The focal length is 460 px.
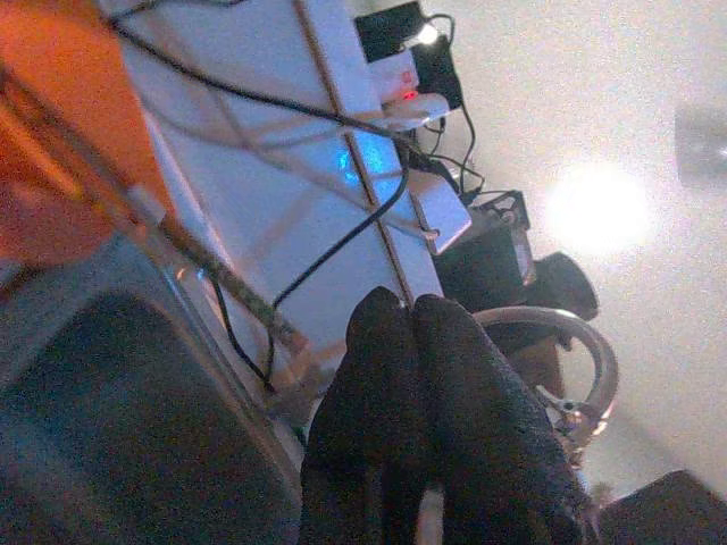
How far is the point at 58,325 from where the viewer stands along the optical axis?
0.214 meters

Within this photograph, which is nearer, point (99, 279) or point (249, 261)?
point (99, 279)

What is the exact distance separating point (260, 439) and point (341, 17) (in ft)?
1.297

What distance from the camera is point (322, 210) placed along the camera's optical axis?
0.451 m

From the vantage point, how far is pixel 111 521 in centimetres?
41.3

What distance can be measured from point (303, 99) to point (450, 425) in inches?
15.21

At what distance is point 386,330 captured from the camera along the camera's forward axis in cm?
7.8

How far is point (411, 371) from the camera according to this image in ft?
0.232

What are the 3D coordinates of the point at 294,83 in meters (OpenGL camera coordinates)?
(-0.060, 0.163, -0.394)

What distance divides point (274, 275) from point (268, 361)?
0.092 meters

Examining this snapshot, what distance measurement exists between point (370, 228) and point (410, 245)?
4.8 centimetres

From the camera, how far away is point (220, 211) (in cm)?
43.9

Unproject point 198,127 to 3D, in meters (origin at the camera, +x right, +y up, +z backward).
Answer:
(-0.146, 0.127, -0.402)

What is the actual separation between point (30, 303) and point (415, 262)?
1.160 ft

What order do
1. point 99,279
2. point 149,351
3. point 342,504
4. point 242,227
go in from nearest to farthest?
1. point 342,504
2. point 99,279
3. point 149,351
4. point 242,227

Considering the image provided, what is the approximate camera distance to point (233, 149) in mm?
414

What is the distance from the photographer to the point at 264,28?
1.214 ft

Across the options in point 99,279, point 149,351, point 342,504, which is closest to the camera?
point 342,504

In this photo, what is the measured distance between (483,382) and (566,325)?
37.3 cm

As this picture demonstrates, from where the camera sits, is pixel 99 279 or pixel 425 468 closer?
pixel 425 468

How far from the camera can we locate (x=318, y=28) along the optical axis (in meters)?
0.379

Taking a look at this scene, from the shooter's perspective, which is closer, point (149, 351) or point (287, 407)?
point (149, 351)

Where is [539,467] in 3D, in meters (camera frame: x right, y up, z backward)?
(0.022, -0.025, -0.057)
